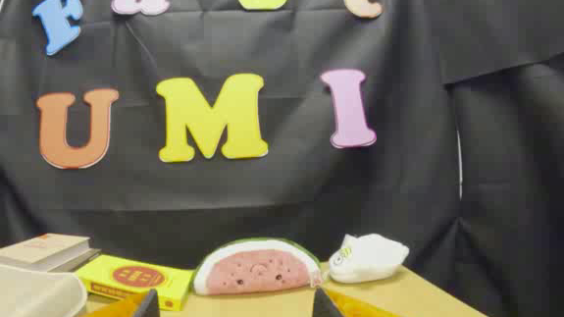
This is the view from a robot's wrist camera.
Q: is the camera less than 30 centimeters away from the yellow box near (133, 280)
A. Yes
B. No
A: B. No
